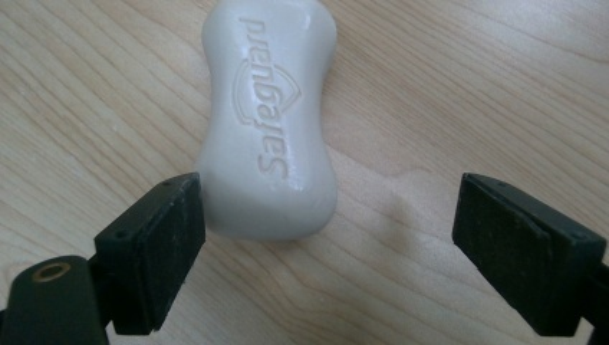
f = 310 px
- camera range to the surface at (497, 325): 0.118 metres
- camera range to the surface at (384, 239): 0.124 metres
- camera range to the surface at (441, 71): 0.138 metres
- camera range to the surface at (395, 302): 0.119 metres
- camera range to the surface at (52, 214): 0.124 metres
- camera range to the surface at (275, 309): 0.118 metres
